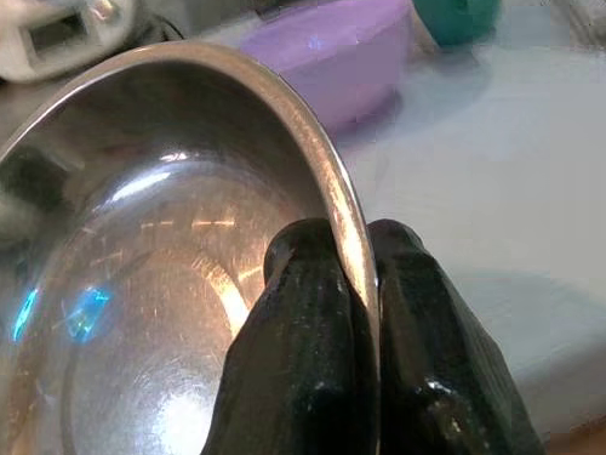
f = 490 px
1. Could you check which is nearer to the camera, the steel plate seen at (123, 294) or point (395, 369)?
Point (395, 369).
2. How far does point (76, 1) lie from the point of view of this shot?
75.3 cm.
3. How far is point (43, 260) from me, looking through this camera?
16.9 cm.
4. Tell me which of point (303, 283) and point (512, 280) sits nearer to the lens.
Point (303, 283).
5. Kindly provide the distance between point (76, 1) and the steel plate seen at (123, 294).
75.6 cm.
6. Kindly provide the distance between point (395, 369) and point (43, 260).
14.7 cm.
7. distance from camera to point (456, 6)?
32.9 cm.
